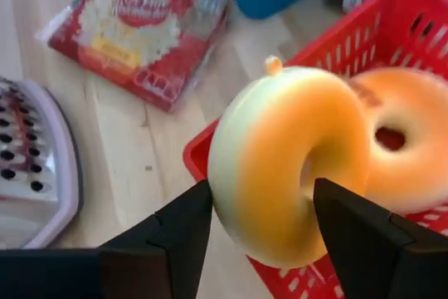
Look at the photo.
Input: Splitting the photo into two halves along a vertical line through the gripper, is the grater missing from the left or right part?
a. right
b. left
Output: a
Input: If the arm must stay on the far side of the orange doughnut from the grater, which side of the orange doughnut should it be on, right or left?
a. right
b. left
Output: a
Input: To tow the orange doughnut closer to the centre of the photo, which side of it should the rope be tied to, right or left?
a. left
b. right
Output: a
